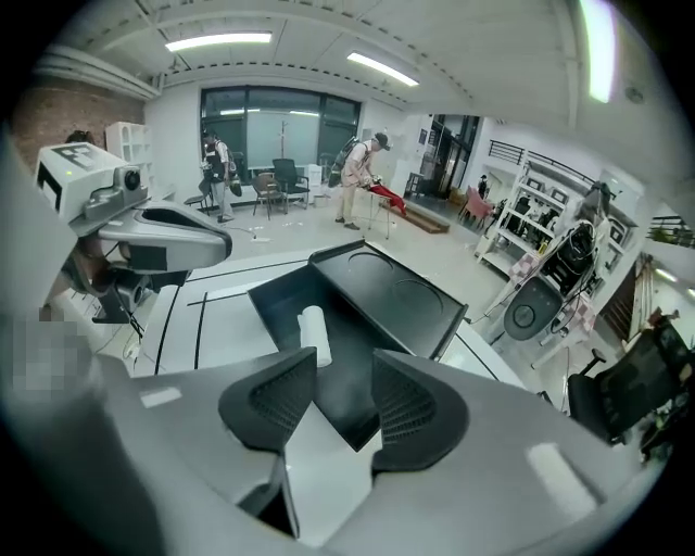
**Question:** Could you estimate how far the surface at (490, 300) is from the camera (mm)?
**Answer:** 1639

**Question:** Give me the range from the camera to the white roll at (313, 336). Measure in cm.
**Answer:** 21.6

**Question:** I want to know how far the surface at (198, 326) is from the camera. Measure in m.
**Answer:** 0.212

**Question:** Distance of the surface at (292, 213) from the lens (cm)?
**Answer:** 304.6

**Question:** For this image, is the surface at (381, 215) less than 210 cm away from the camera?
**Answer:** no

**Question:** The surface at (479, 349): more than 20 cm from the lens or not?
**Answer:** yes

